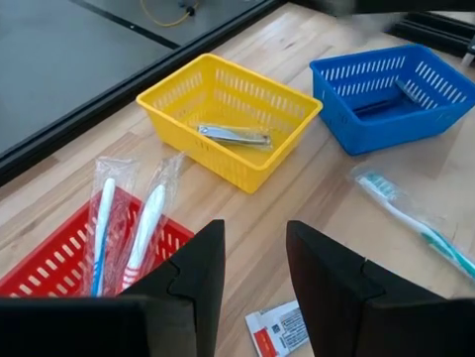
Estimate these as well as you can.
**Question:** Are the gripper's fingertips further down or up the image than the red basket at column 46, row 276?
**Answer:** Up

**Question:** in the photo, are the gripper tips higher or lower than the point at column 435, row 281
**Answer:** Higher

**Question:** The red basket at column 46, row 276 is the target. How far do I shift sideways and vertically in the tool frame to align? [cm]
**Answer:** Left: 14.0 cm, then down: 8.5 cm

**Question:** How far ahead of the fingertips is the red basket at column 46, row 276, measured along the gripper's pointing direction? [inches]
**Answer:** 3.7 in

